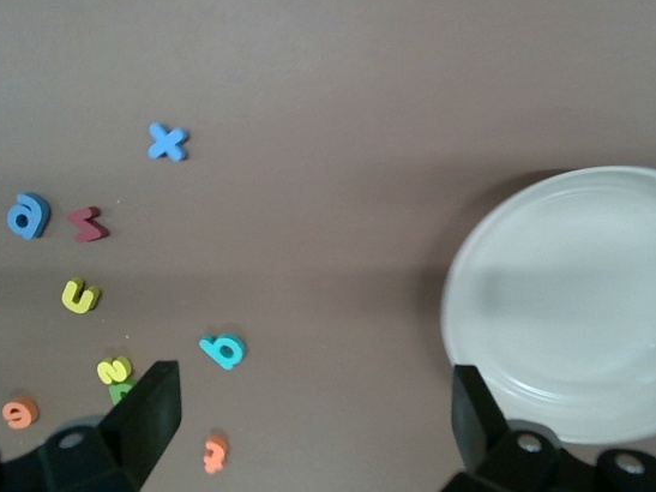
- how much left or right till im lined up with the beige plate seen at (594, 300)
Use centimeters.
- Right by 18.3 centimeters
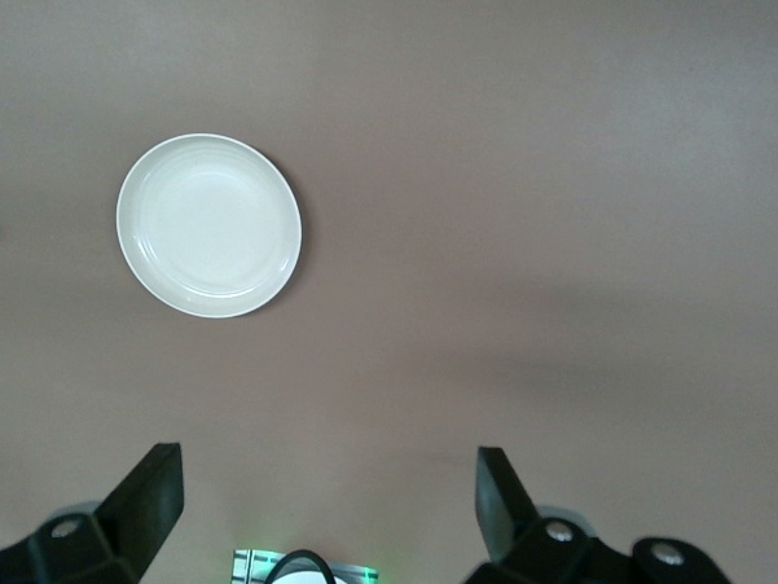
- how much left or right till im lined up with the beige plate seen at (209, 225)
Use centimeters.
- Left by 16.0 centimeters
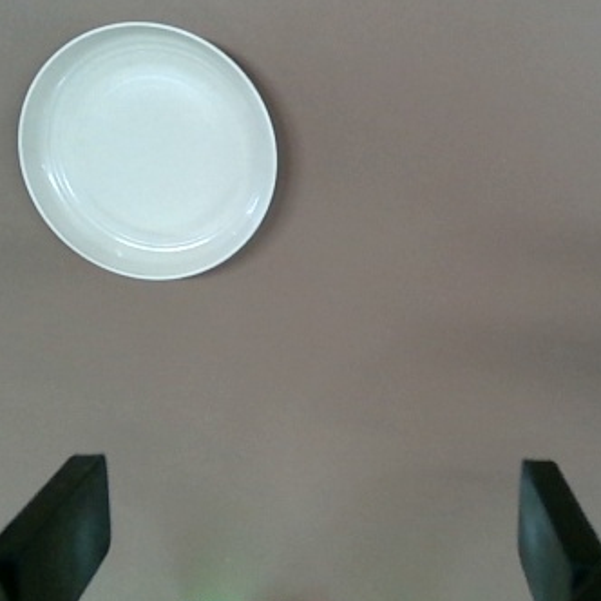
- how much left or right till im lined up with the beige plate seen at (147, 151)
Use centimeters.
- Left by 15.8 centimeters
